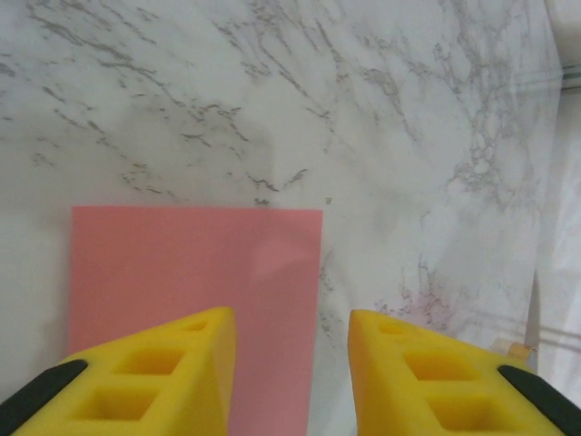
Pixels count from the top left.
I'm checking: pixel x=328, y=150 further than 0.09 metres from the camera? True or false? True.
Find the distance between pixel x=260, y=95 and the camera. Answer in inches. It's 5.0 inches away.
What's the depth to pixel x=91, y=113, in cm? I'd estimate 8.8 centimetres.
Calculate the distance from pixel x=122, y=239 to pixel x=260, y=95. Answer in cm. Close to 6.7 centimetres.
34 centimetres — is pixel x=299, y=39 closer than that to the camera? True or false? True.
